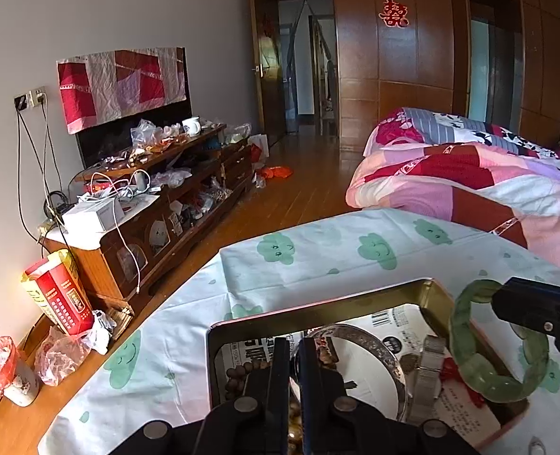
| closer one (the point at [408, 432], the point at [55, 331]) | the point at [408, 432] |
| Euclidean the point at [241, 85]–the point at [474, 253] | 277.7 cm |
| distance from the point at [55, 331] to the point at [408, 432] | 134.7 cm |
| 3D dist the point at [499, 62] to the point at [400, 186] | 341.6 cm |
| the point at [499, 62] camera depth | 230.6 cm |
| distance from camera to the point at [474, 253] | 31.4 cm |
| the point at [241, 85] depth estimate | 261.1 cm |
